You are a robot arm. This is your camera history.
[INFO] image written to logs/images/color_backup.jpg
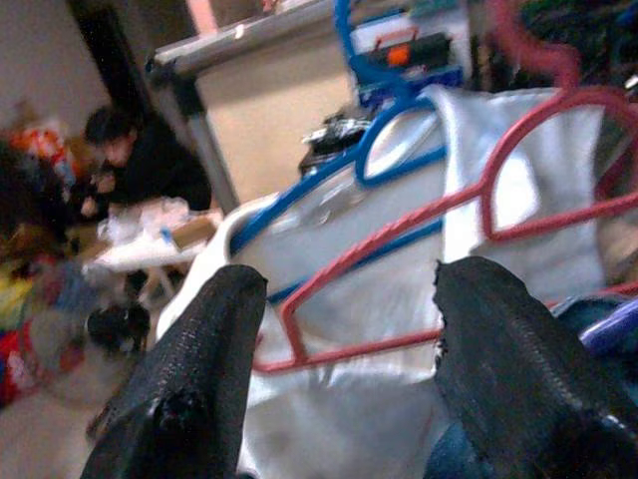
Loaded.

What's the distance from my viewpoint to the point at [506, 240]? 235 millimeters
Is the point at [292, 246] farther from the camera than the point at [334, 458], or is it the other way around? the point at [334, 458]
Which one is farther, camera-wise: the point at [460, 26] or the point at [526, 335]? the point at [460, 26]
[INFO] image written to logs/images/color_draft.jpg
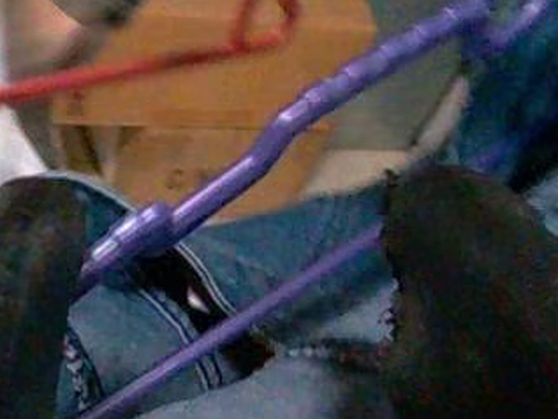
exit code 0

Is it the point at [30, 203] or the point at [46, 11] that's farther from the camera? the point at [46, 11]
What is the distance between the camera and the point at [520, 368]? 73 millimeters
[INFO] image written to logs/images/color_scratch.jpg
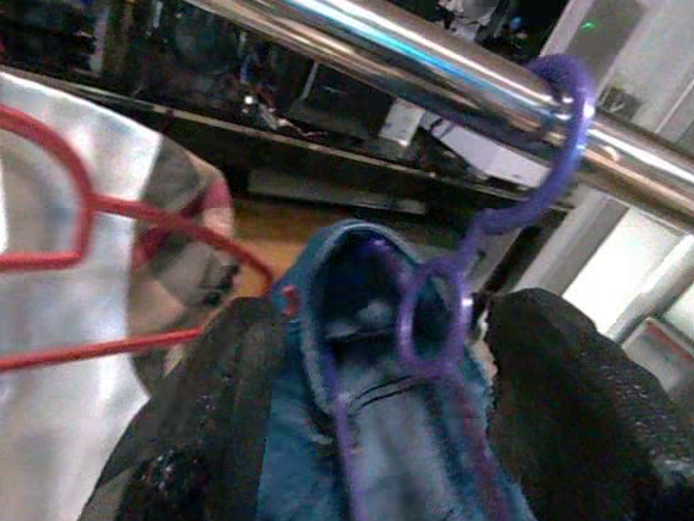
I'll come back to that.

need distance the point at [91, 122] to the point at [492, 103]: 196 millimeters
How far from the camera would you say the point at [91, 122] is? 235 millimeters
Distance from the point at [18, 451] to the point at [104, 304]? 116 millimeters
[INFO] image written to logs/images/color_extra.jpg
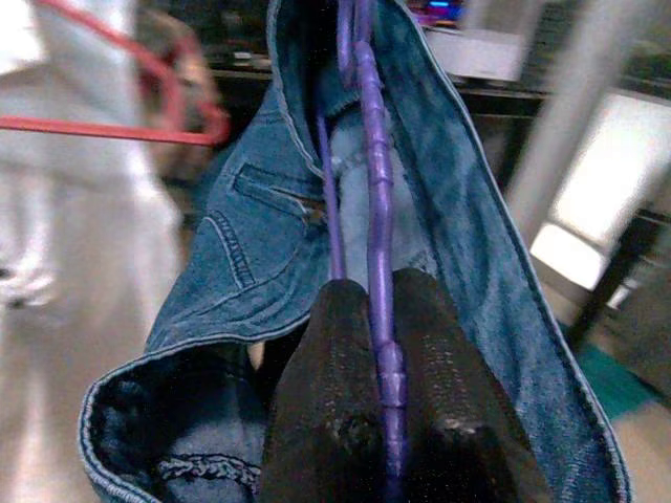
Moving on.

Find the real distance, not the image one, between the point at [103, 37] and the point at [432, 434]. 399 millimeters
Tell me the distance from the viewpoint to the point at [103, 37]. 341 millimeters
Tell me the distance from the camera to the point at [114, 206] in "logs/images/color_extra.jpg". 403 millimeters
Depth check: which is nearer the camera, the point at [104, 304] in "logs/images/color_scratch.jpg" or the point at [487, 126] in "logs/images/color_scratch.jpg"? the point at [487, 126] in "logs/images/color_scratch.jpg"
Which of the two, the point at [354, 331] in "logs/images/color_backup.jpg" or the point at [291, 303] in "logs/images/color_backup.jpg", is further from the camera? the point at [354, 331] in "logs/images/color_backup.jpg"
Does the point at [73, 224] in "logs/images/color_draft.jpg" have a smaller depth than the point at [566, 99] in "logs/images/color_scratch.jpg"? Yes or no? yes
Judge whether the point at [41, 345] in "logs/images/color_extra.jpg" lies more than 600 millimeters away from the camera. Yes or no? no
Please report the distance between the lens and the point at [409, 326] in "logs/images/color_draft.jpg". 95 millimeters
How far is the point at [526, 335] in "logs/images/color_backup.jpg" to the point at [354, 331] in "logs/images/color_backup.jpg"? 229 millimeters
